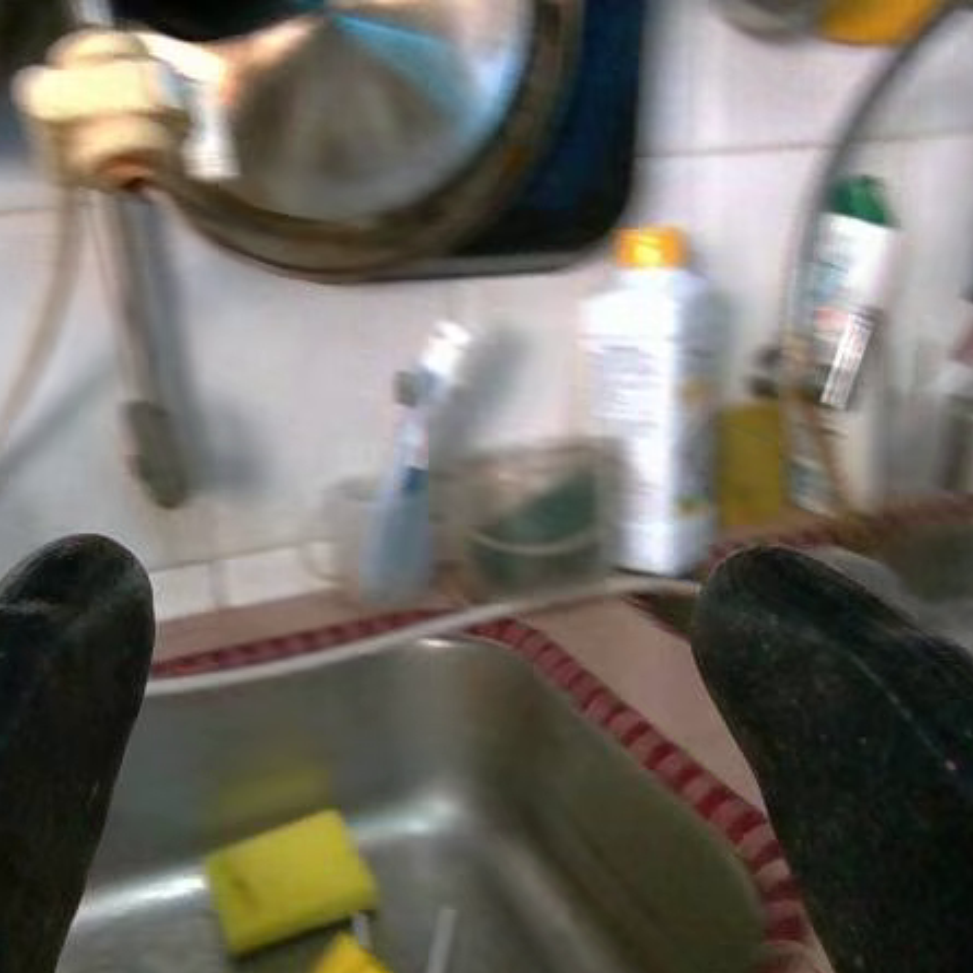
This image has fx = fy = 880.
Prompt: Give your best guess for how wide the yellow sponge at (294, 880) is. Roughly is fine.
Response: about 9 centimeters

